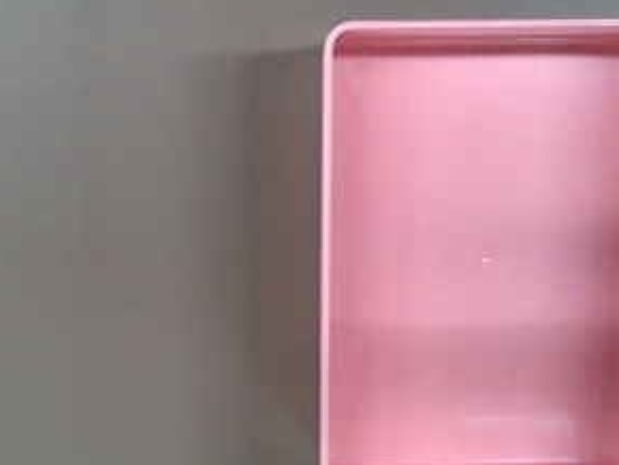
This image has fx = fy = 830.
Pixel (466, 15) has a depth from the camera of 22 inches.
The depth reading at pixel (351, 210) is 22 inches.
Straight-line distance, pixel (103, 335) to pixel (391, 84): 10 inches.
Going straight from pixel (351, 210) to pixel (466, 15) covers 6 inches.
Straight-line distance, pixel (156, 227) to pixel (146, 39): 5 inches.
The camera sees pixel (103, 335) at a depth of 22 inches.
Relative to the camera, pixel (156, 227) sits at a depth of 22 inches.
